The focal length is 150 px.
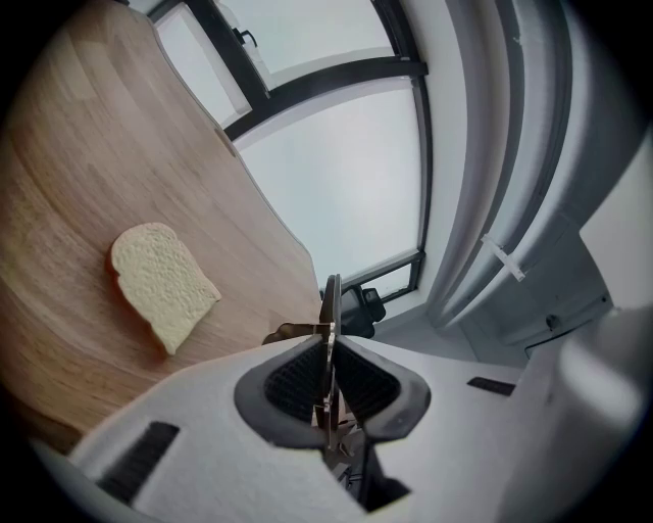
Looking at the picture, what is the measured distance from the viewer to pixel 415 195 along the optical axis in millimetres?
1156

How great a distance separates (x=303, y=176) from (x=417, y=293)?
2.428m

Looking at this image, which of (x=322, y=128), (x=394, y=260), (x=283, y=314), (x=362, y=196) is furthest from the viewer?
(x=394, y=260)

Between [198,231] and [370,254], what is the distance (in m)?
1.555

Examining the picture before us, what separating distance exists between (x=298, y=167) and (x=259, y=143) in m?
0.261

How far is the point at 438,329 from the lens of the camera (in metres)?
2.642

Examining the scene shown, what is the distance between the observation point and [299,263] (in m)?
0.657

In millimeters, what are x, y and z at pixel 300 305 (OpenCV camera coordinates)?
(-87, 149, 484)

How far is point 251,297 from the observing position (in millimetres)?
282

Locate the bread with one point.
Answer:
[164,284]

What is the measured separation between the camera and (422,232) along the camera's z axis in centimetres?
143.2

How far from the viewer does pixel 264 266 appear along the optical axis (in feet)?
1.239

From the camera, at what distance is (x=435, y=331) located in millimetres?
2647

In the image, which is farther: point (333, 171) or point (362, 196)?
point (362, 196)

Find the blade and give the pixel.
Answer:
(332, 305)

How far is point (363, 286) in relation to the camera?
6.556 ft

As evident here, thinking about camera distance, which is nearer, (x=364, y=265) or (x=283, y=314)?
(x=283, y=314)

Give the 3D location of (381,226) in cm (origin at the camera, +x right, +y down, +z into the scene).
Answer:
(48.9, -30.8, 133.7)

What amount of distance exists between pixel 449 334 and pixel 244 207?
3.854 meters
